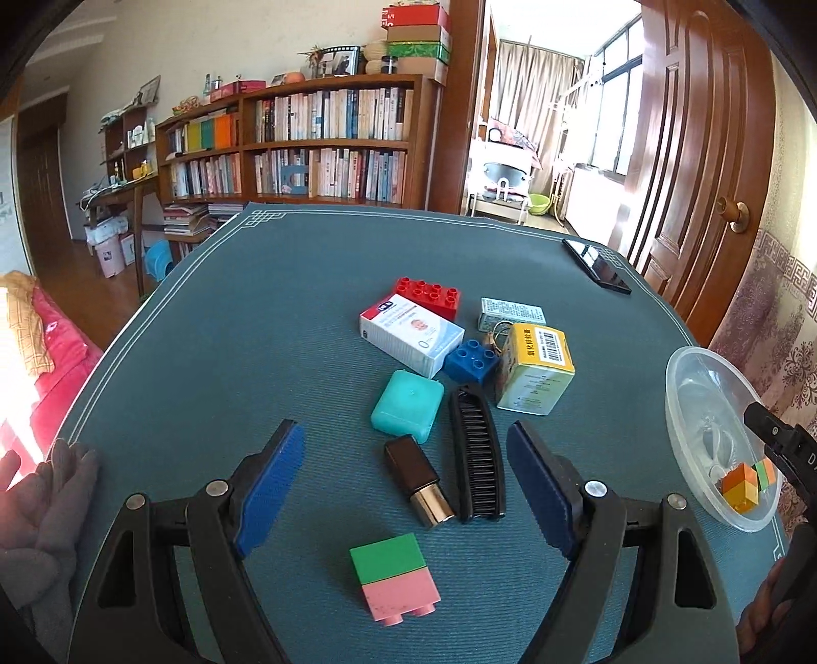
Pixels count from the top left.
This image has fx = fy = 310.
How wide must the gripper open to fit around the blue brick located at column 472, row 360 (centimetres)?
3 centimetres.
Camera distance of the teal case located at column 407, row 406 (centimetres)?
20 centimetres.
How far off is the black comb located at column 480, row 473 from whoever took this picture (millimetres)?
173 millimetres.
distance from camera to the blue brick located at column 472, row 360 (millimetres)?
238 millimetres.
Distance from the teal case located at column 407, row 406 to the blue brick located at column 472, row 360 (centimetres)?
7 centimetres.
